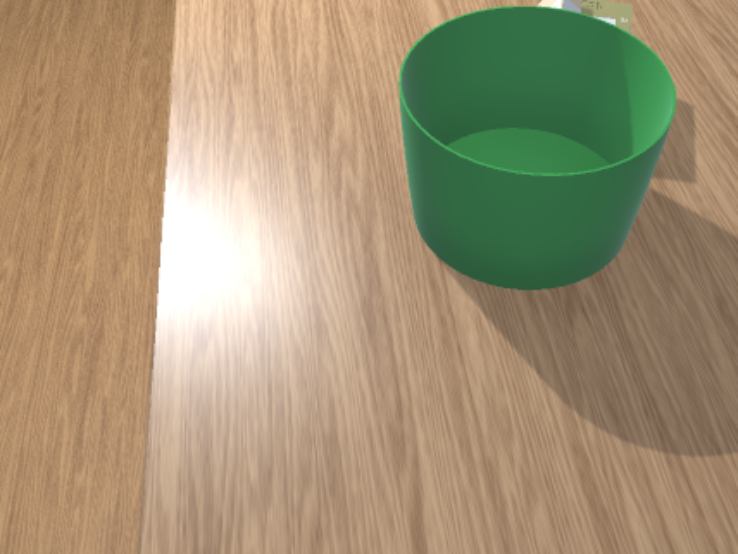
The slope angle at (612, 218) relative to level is 86 deg.
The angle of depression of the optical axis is 50 deg.
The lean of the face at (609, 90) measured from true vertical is 4 deg.
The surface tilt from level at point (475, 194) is 87 deg.
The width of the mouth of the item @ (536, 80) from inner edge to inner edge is 12.7 centimeters.
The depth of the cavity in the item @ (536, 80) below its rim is 7.7 centimeters.
